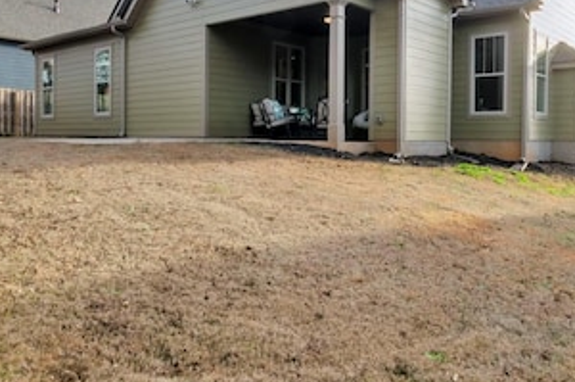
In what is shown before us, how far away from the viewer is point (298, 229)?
551 centimetres

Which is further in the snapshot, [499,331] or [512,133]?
[512,133]

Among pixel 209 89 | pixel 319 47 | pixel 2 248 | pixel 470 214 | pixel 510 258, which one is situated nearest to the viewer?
pixel 2 248

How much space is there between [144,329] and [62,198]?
2.94 m

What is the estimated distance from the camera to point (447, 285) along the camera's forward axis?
4.54 metres

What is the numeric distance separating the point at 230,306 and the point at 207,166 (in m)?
4.52

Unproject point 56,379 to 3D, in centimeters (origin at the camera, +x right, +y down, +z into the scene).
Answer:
(-114, 91, 283)

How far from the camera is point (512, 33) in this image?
12.5 metres

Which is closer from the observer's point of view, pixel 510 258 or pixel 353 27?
pixel 510 258

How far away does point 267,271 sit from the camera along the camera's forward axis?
4382 mm

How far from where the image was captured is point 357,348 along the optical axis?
3395 millimetres

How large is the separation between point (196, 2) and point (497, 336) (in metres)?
10.4

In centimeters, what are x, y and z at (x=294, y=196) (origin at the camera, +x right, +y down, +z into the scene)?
(7, 5, 674)

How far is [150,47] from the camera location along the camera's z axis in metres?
13.6

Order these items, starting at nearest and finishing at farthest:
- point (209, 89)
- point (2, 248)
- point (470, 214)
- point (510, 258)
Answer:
point (2, 248), point (510, 258), point (470, 214), point (209, 89)

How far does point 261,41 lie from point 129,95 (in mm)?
3787

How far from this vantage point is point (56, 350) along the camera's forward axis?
3074 mm

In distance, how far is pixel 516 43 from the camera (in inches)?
490

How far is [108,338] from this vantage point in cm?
325

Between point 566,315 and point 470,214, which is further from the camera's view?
point 470,214

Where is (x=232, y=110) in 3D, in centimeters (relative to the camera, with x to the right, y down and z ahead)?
(-127, -188, 1285)

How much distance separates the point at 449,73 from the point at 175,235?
878cm

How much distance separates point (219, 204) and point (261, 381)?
323 centimetres
